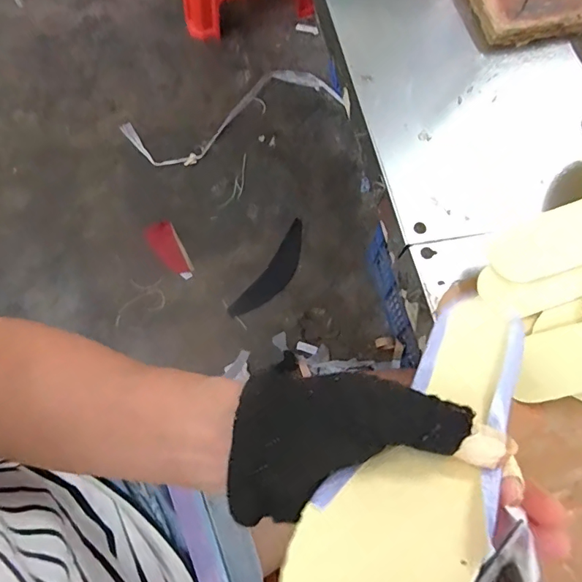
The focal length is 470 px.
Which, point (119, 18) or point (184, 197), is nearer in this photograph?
point (184, 197)

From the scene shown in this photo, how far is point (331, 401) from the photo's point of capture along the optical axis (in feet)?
0.659

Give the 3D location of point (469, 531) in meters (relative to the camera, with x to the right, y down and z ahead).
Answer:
(0.067, 0.091, 0.176)

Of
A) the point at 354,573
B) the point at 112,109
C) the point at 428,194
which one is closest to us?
the point at 354,573

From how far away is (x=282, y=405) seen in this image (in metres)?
0.202

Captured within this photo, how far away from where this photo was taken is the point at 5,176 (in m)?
1.220

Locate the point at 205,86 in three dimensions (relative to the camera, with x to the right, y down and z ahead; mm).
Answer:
(-242, -580, 1321)

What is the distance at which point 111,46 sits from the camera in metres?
1.416

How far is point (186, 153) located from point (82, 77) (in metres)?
0.499

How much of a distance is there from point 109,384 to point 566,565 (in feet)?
0.949

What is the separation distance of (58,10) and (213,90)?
0.586 meters

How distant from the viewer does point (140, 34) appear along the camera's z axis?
1414 mm

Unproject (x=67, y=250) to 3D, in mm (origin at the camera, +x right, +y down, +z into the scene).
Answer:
(-546, -99, 1137)

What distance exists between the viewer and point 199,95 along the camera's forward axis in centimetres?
131.7

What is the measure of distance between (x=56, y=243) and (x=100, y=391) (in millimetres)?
1036

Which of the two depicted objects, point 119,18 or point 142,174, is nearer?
point 142,174

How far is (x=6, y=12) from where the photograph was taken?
141.7cm

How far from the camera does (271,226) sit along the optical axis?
1.176m

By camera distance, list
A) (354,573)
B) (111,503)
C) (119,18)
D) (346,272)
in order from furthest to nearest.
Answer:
(119,18) → (346,272) → (111,503) → (354,573)

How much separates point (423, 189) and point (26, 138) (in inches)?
50.67

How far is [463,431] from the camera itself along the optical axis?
189mm

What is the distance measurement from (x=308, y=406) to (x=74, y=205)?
1.178 metres

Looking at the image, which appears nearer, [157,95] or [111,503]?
[111,503]
